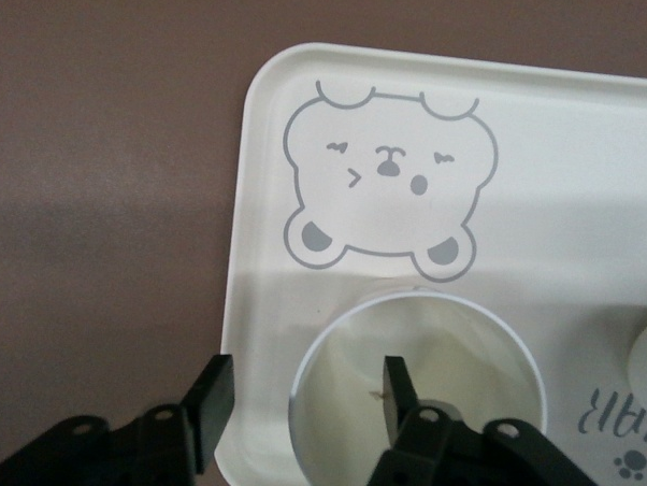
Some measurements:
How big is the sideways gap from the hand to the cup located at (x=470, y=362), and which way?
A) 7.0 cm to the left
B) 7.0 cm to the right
B)
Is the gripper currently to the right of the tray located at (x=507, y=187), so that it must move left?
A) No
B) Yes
A)
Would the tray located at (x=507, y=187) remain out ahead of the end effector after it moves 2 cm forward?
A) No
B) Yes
B)
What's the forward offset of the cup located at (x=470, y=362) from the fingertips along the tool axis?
1.8 cm
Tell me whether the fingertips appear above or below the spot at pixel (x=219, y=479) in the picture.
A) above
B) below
A)
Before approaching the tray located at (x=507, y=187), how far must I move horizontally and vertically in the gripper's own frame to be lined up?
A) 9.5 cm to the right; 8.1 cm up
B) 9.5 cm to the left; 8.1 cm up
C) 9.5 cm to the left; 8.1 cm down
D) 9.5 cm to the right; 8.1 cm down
A)
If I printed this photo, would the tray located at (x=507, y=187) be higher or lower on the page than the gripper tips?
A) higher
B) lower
A)
